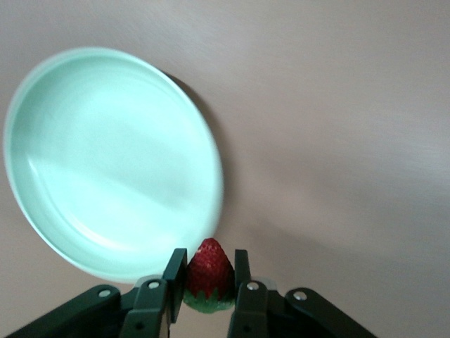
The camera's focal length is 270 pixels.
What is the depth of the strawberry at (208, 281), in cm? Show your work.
Physical span ≈ 3.9 cm
Endpoints: (208, 238), (208, 313)
Apparent span = 313 − 238 = 75 px
Distance = focal length × physical span ÷ apparent span = 270 × 3.9 ÷ 75 = 14.0 cm
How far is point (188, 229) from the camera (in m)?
0.242
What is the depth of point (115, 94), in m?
0.230
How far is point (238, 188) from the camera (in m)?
0.236
